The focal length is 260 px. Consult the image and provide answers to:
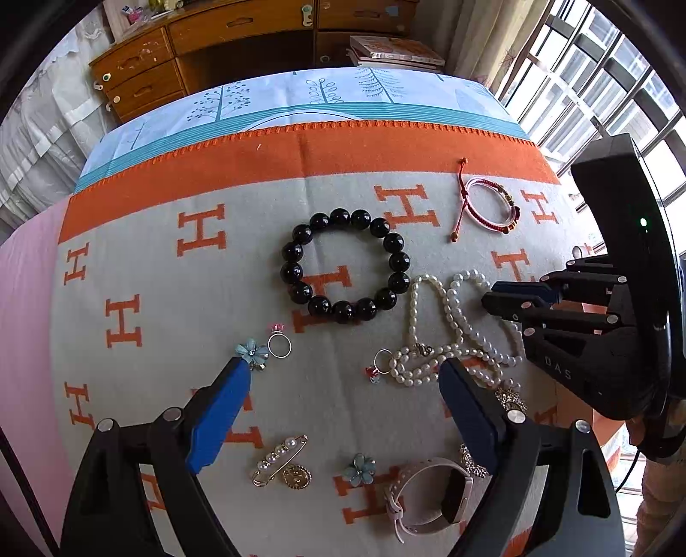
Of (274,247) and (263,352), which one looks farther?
(274,247)

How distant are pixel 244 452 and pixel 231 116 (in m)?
0.329

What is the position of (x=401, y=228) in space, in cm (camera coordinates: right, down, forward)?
(4.8, -5.0, 20.3)

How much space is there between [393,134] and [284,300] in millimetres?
201

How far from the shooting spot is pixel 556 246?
8.45 inches

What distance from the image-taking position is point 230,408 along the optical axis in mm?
91

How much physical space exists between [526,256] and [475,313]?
91 mm

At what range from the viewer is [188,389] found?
0.516 feet

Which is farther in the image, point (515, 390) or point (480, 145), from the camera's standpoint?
point (480, 145)

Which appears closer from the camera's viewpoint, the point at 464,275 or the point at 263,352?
the point at 263,352

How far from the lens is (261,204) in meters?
0.201

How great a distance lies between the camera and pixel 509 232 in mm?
212

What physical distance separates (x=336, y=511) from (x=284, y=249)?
193 millimetres

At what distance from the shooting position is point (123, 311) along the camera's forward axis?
0.168 m

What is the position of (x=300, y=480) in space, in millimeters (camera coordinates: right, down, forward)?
(-28, 129, 143)

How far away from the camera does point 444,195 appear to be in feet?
0.710

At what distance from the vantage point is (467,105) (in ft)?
0.900
